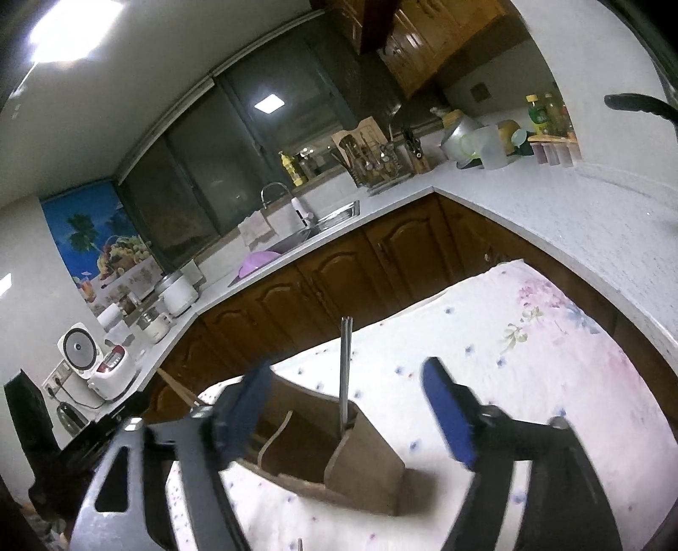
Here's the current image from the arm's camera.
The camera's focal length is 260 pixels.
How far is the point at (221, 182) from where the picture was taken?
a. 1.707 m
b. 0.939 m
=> a
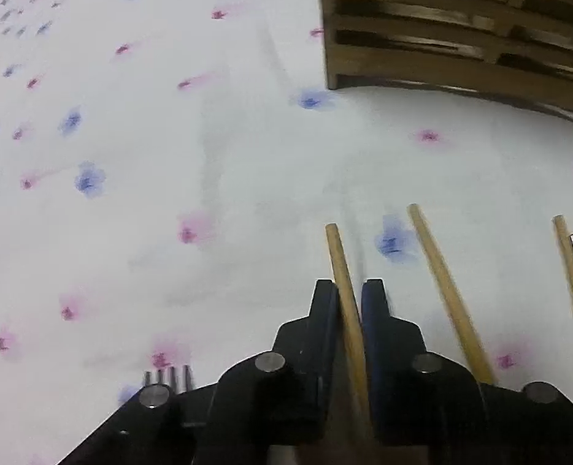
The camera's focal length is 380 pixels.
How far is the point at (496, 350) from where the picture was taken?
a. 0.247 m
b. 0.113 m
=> b
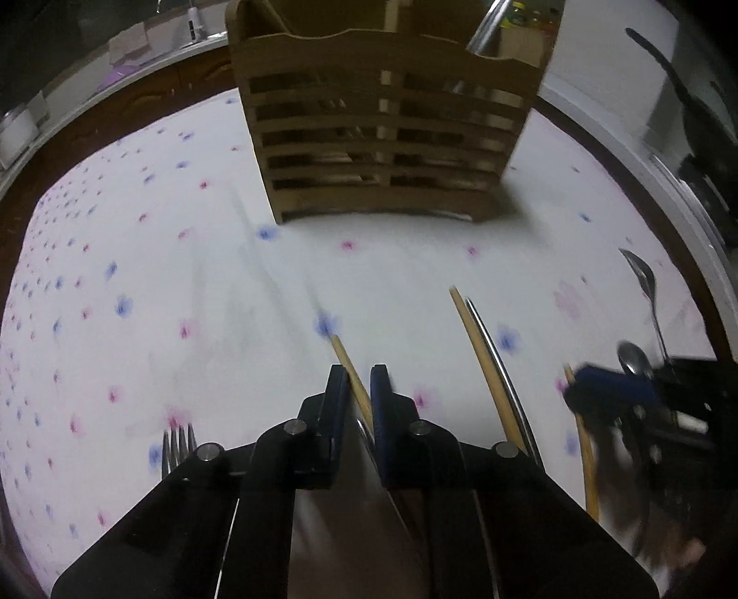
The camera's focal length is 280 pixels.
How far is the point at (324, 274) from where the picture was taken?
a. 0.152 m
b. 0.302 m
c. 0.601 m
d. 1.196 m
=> a
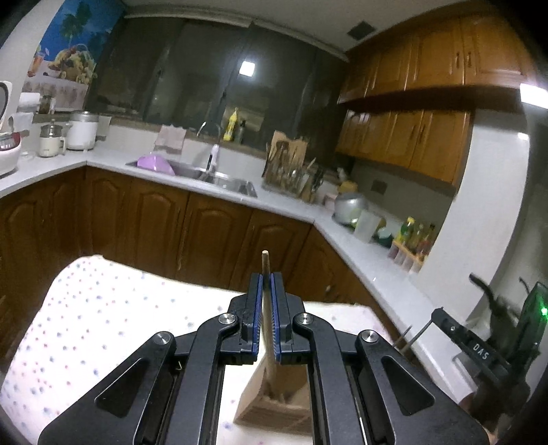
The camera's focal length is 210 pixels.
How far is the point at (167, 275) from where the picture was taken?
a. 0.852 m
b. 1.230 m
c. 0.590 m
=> b
